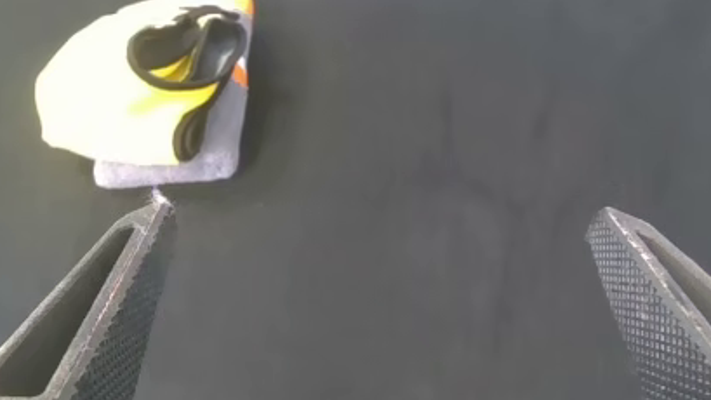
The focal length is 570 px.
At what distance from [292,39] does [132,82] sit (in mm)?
198

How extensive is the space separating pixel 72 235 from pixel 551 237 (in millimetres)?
426

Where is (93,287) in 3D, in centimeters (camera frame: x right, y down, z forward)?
(-4.9, 1.6, 10.3)

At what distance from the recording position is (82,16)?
0.659m

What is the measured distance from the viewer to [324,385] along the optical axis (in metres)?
0.420

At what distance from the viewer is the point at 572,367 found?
1.331ft

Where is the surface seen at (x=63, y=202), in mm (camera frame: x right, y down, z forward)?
(-282, 3, 537)

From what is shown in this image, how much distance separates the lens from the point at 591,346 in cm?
41.1

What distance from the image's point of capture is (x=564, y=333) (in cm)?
41.9

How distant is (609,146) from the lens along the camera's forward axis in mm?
491

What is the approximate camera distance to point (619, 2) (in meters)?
0.563

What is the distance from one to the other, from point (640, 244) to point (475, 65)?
0.459m

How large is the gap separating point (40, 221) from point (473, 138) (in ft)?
1.353

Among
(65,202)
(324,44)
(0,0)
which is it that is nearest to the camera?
(65,202)

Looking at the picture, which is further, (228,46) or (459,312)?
(228,46)

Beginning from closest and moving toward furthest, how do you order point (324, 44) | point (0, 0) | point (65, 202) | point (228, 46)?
point (228, 46) < point (65, 202) < point (324, 44) < point (0, 0)

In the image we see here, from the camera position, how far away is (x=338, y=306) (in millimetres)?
450

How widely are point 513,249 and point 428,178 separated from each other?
0.316ft

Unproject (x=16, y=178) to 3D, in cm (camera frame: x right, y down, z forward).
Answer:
(-34.1, -2.2, 55.9)

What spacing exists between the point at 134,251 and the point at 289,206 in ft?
1.279

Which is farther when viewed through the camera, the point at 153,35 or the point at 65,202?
the point at 65,202

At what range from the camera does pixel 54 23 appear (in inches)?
25.95

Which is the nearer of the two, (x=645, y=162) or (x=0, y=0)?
(x=645, y=162)
